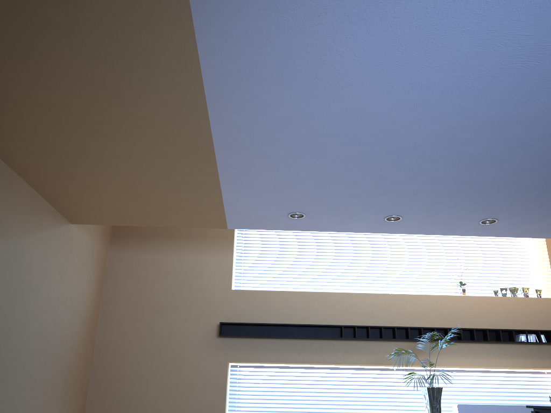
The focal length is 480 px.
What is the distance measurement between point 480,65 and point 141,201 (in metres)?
3.89

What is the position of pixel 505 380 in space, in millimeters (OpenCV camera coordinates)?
(3798, 2666, 7876)

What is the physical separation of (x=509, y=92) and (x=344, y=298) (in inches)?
197

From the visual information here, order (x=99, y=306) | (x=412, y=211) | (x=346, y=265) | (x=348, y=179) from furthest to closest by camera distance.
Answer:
(x=346, y=265), (x=99, y=306), (x=412, y=211), (x=348, y=179)

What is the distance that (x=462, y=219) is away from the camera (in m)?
5.95

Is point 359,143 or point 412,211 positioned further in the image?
point 412,211

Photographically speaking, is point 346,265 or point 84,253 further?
point 346,265

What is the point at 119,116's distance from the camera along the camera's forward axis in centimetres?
385

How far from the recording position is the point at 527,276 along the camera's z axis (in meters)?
8.52

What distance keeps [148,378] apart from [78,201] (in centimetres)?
318

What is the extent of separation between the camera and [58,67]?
10.8 feet

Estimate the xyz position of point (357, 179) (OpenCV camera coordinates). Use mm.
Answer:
(838, -403, 4905)

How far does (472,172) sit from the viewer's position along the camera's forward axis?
469 centimetres

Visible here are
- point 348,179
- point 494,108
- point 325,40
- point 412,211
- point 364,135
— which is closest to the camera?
point 325,40

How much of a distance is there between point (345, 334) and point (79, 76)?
18.8ft

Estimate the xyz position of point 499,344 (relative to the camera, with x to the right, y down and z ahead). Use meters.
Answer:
(3.63, 2.04, 7.73)

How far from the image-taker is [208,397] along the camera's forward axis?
23.9 ft

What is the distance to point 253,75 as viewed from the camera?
3.32 metres

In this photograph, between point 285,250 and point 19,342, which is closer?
point 19,342

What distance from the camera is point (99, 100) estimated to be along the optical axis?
364 cm

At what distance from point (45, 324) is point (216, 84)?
155 inches

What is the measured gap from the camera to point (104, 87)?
3.48 meters

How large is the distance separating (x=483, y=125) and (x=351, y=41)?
1.55 metres
